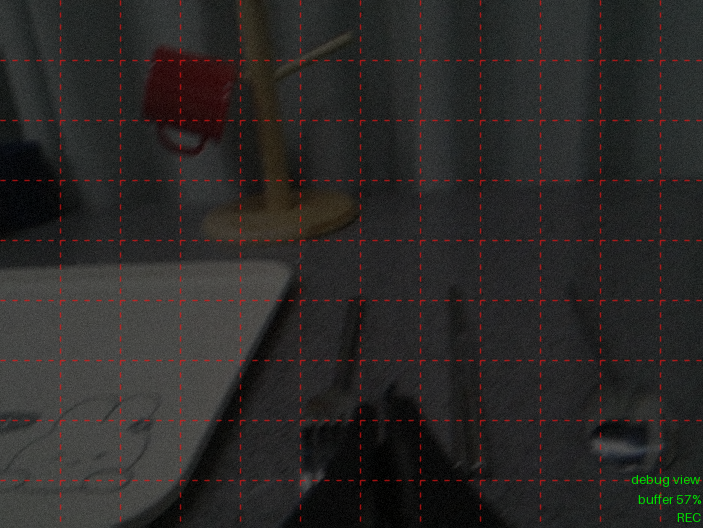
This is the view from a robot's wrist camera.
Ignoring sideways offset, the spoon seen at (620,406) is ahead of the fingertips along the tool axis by 133 mm.
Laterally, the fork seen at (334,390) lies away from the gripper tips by 24 mm to the left.
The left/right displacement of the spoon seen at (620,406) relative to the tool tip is 104 mm to the right.
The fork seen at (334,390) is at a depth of 303 mm.
